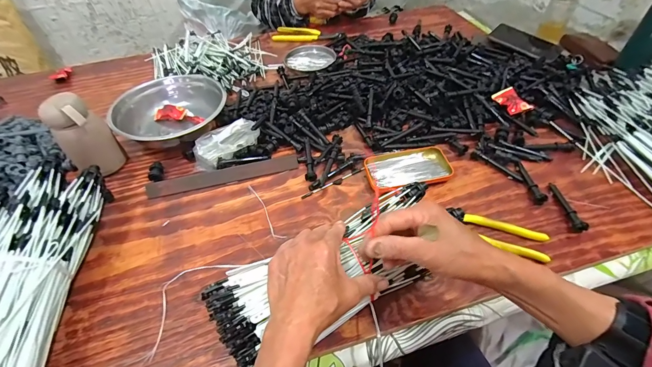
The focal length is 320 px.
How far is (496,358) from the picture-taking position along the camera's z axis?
2.974 ft

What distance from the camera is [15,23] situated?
1470 mm

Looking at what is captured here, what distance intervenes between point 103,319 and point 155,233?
0.136 m

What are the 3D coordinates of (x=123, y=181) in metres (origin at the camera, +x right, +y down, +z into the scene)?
(-0.384, -0.004, 0.607)

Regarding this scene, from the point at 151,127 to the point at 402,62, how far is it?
60.2 cm

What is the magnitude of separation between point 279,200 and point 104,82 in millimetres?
705

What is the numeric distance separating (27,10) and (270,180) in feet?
6.060

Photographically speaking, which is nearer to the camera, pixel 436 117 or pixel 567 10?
pixel 436 117

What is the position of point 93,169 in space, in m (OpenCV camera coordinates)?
(-0.358, -0.022, 0.493)

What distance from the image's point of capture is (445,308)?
1.379 ft

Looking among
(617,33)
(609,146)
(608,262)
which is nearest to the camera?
(608,262)

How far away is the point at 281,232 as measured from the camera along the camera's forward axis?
50.5 centimetres

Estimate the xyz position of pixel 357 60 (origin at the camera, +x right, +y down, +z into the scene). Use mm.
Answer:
(82, -324, 842)

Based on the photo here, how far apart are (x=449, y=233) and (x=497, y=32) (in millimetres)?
884

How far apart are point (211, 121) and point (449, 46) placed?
0.636 m

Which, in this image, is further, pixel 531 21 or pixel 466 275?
pixel 531 21

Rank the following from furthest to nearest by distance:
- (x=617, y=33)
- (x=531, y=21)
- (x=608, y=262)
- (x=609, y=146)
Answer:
(x=531, y=21), (x=617, y=33), (x=609, y=146), (x=608, y=262)

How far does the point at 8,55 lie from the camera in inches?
59.68

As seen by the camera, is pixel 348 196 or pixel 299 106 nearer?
pixel 348 196

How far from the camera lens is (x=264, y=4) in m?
1.138

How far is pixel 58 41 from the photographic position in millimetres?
1669

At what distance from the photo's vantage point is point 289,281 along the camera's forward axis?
0.325m

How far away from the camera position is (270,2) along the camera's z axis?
3.631ft
